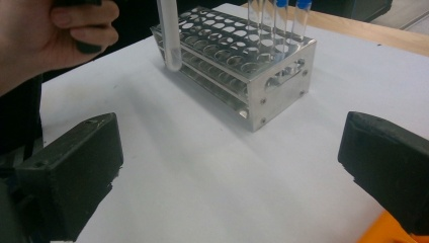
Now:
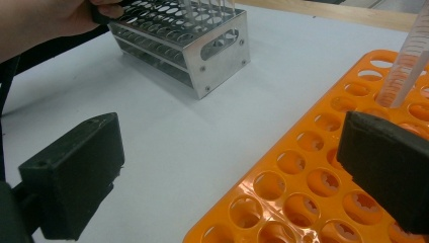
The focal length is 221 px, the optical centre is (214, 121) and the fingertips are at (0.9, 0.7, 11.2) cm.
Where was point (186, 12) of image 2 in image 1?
[245, 34]
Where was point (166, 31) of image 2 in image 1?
[225, 55]
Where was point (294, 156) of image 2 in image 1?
out of view
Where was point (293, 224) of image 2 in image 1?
out of view
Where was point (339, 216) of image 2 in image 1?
out of view
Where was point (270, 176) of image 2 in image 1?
out of view
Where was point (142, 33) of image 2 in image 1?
[197, 54]
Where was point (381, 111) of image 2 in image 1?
out of view
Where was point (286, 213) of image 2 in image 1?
out of view
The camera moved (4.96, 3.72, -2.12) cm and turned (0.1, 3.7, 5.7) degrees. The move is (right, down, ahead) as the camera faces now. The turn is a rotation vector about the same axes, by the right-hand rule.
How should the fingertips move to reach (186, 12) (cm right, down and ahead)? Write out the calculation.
Same point in image 1: (245, 34)
Lens distortion: small
Corrected for the turn = (245, 34) rotated by (-0.1, -3.7, -5.7) degrees = (222, 33)
Disparity in x = 222 - 186 = 36 px
Pixels from centre = 222 - 214 = 8 px
Depth = (focal length * move right - pixels from centre * move ahead) / disparity = (221 * 4.96 - 8 * (-2.12)) / 36 = (1096.16 - (-16.96)) / 36 = 1113.12 / 36 = 30.9 cm
Right of the camera = (x - centre x) * depth / focal length = (186 - 214) * 30.9 / 221 = -3.9 cm
Down from the camera = (y - centre y) * depth / focal length = (12 - 121) * 30.9 / 221 = -15.2 cm
From the fingertips = (right, down, depth) - fingertips = (-3.9, -15.2, 30.9) - (0.9, 0.7, 11.2) = (-4.8, -15.9, 19.7) cm
Between the fingers? no
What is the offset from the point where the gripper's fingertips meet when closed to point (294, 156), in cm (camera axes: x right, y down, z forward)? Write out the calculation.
Same point in image 1: out of view, so can't triangulate
Depth by eye ≈ 15.1 cm
Right of the camera = (x - centre x) * depth / focal length = (294 - 214) * 15.1 / 221 = 5.5 cm
Down from the camera = (y - centre y) * depth / focal length = (156 - 121) * 15.1 / 221 = 2.4 cm
From the fingertips = (right, down, depth) - fingertips = (5.5, 2.4, 15.1) - (0.9, 0.7, 11.2) = (4.6, 1.7, 3.9) cm
Between the fingers? no
